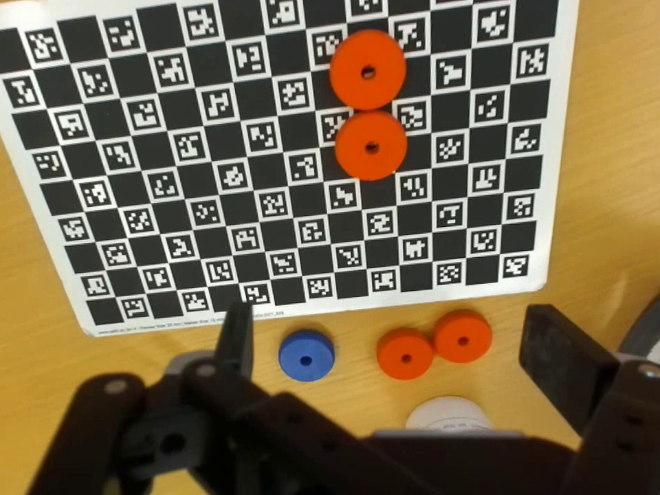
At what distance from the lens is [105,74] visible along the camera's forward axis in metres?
0.250

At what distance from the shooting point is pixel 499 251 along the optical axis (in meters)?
0.310

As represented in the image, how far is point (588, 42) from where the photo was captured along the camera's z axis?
270 mm

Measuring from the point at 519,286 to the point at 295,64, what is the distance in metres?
0.191

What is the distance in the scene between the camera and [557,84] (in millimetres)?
266

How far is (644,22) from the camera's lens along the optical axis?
0.879 feet

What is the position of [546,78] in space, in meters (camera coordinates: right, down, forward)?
(0.108, -0.086, 0.264)

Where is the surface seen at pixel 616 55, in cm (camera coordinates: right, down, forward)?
(14.8, -10.0, 27.4)

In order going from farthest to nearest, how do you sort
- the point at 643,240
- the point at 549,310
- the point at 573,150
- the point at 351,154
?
the point at 643,240 > the point at 573,150 > the point at 351,154 > the point at 549,310

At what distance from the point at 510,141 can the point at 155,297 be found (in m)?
0.228

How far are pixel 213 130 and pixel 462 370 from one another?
0.231 meters

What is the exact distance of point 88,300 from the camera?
0.311 meters

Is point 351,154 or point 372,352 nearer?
point 351,154

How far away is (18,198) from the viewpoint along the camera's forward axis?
291mm

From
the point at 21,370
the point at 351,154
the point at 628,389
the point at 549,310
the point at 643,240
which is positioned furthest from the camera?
the point at 21,370

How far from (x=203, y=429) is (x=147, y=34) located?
8.10 inches

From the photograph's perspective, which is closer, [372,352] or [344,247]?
[344,247]

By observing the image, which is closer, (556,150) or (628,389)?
(628,389)

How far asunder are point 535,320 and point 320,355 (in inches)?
7.73

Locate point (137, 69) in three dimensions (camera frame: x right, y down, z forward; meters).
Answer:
(-0.098, -0.090, 0.250)

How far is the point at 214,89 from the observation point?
0.257m

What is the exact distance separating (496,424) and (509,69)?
0.822ft

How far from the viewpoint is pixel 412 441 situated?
97mm
